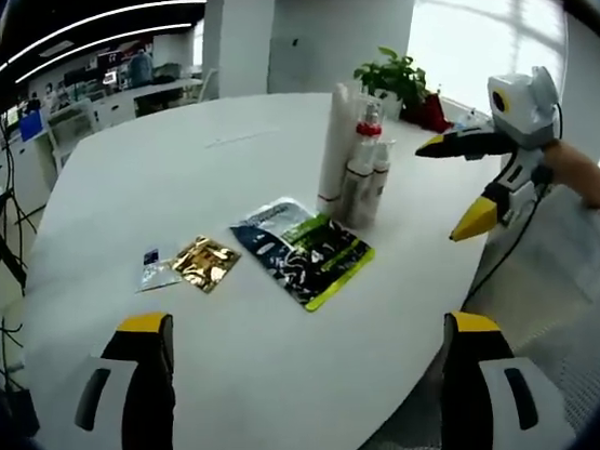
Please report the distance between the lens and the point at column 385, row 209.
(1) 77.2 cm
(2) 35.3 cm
2
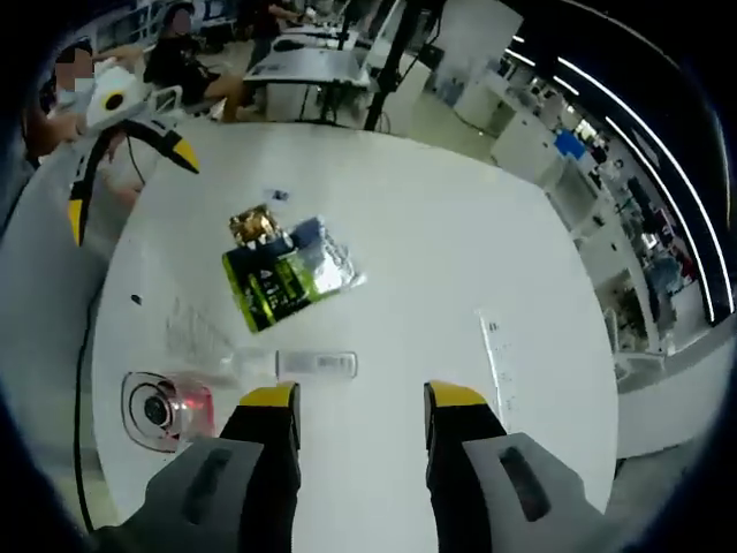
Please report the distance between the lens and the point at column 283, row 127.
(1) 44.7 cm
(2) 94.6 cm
1
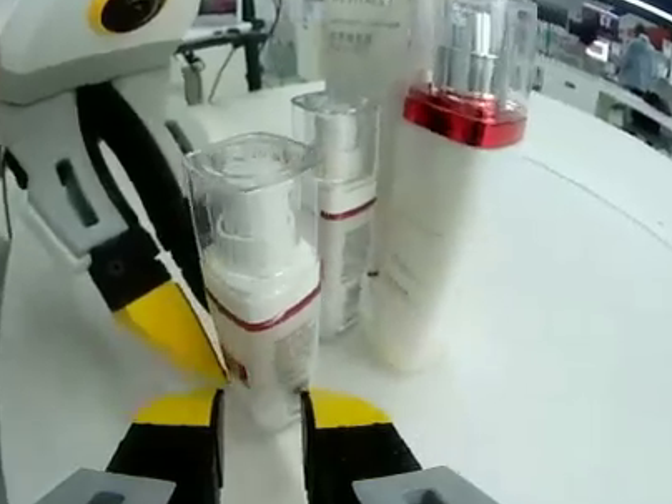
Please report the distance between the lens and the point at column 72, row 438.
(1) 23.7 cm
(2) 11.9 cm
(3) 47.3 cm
2
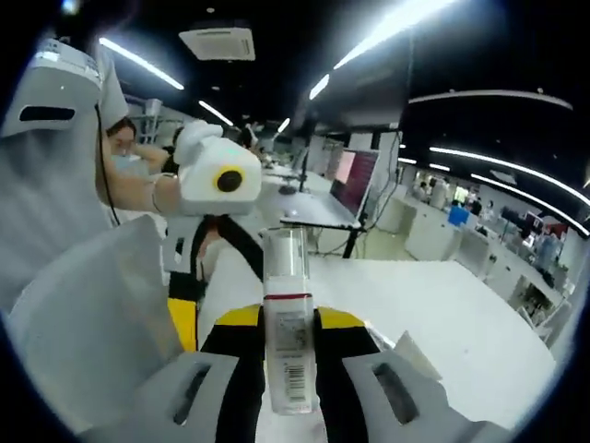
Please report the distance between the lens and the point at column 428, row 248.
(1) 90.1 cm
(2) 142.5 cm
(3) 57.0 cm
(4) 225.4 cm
4
